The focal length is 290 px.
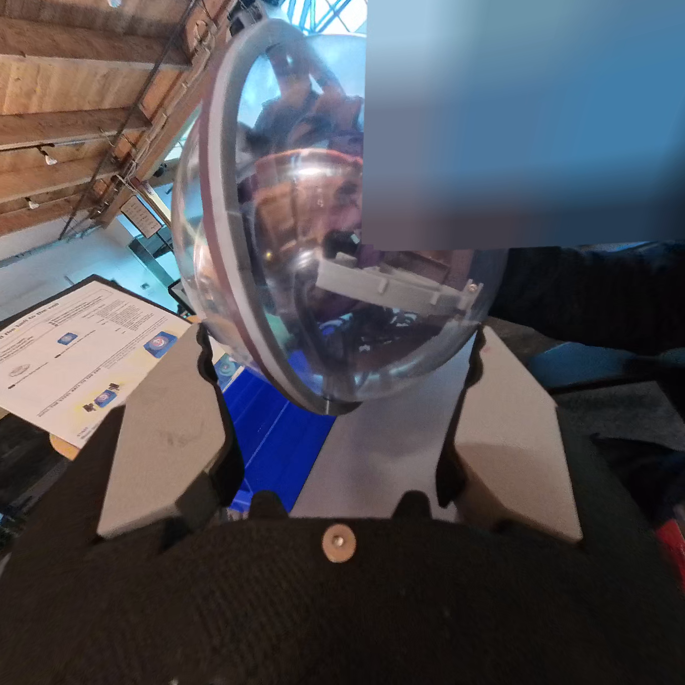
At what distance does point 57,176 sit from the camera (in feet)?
14.68

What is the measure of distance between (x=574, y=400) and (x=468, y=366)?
0.96 meters

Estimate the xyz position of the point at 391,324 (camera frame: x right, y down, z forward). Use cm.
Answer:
(1.8, -0.7, 10.3)

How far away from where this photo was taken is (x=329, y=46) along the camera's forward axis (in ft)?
0.33

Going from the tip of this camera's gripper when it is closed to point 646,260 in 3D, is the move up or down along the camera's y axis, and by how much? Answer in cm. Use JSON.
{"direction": "up", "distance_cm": 6.7}

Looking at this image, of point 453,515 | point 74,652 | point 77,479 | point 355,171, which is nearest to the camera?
point 74,652

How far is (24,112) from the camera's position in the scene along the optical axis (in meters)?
3.33

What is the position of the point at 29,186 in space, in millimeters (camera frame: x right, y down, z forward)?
(-4561, -2282, 4192)

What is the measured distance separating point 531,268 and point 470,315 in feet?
0.78

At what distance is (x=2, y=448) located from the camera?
5.158 feet

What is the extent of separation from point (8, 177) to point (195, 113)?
2.73 meters

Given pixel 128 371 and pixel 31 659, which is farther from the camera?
pixel 128 371

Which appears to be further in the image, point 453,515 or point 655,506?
point 655,506

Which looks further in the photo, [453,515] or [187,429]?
[453,515]

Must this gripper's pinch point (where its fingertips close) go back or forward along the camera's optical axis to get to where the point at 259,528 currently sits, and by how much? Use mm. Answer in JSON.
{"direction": "back", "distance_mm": 101}

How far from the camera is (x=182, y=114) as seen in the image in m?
4.28

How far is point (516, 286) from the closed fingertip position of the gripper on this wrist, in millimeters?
235

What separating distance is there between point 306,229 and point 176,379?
6.2 centimetres

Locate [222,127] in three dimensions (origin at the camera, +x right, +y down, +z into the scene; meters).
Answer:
(-0.034, -0.060, 0.080)

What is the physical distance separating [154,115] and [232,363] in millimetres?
5935

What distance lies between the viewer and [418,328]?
10.5cm

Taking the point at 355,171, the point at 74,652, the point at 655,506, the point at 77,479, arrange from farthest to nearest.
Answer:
1. the point at 655,506
2. the point at 355,171
3. the point at 77,479
4. the point at 74,652

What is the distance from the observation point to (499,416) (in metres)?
0.08

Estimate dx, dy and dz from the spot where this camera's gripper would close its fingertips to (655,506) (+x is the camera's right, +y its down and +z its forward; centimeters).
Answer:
(31.9, 18.2, 14.0)

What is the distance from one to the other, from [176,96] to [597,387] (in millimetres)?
5837

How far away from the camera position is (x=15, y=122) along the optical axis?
3.28m

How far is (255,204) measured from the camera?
8.7 cm
